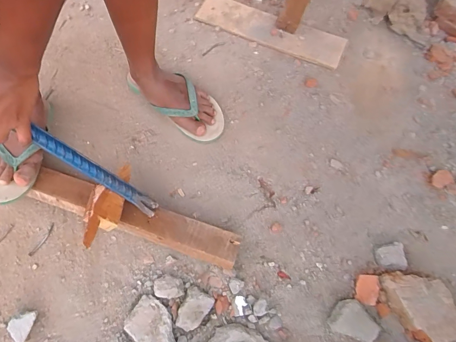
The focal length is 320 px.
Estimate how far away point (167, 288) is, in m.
0.557
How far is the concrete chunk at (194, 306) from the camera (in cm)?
54.6
